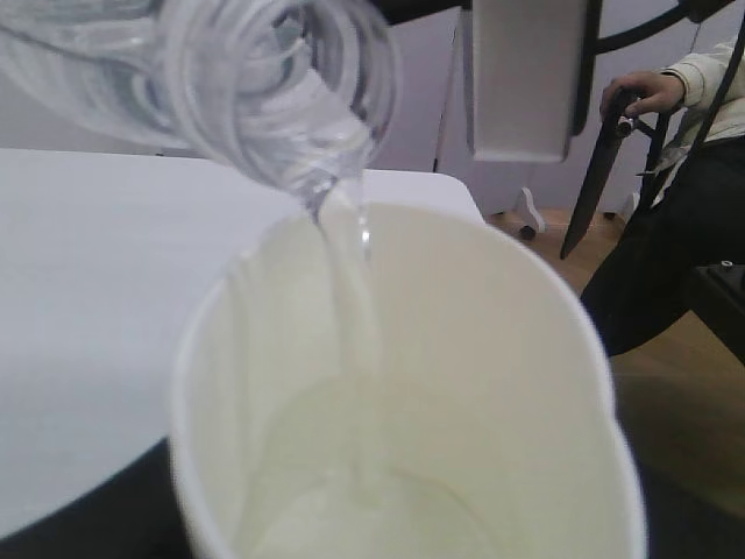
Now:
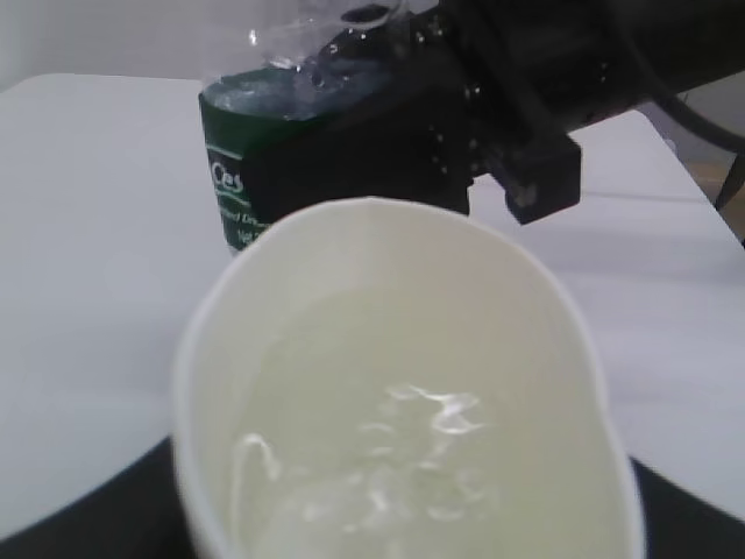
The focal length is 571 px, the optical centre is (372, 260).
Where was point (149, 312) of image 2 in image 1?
out of view
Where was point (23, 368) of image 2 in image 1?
out of view
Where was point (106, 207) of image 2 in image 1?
out of view
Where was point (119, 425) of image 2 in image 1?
out of view
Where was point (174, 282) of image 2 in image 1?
out of view
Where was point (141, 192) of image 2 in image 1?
out of view
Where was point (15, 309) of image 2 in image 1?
out of view
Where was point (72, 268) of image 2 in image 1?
out of view
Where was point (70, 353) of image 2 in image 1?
out of view
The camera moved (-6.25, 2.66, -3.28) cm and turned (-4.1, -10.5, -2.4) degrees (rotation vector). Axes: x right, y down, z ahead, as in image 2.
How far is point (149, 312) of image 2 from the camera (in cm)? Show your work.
In image 1: out of view, so can't triangulate
Depth by eye ≈ 27.6 cm
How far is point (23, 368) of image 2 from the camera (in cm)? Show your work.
In image 1: out of view, so can't triangulate
Depth by eye ≈ 24.5 cm
